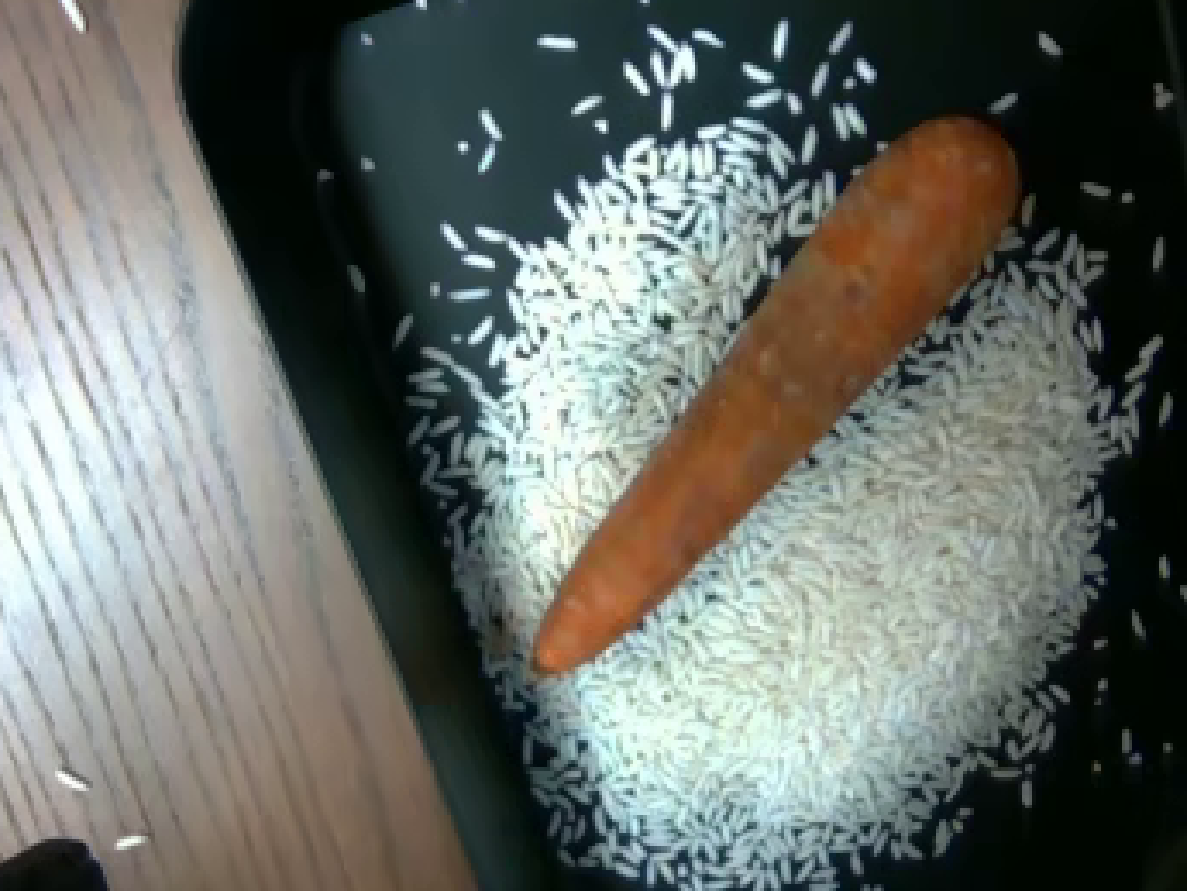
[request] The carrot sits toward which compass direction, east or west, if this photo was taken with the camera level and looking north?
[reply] East
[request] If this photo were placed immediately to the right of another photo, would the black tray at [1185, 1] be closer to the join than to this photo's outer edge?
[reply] No
